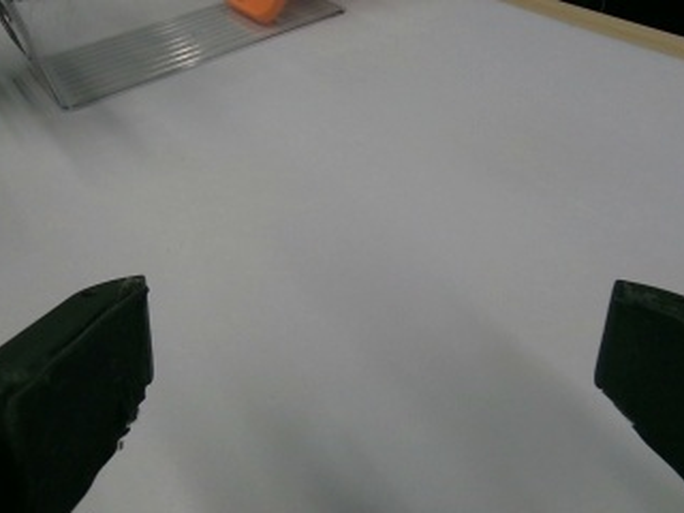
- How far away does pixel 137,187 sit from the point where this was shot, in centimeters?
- About 25.5 centimeters
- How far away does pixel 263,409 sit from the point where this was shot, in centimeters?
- About 16.9 centimeters
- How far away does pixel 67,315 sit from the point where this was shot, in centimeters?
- About 7.1 centimeters
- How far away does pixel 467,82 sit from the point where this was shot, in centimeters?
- About 32.4 centimeters
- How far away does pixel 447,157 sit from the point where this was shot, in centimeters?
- About 26.7 centimeters
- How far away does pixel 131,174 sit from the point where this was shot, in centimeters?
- About 26.3 centimeters
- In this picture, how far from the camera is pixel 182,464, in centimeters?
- About 15.7 centimeters
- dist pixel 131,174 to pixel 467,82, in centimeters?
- About 22.8 centimeters
